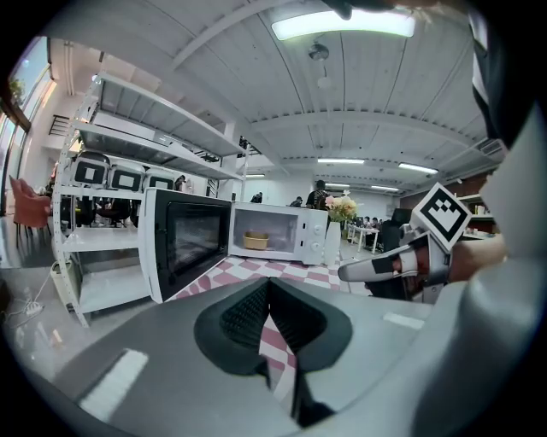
What's the straight distance from the container at (256, 242) over to the spot at (293, 234)? I need it in inches. Leave out the unit.
Answer: 7.0
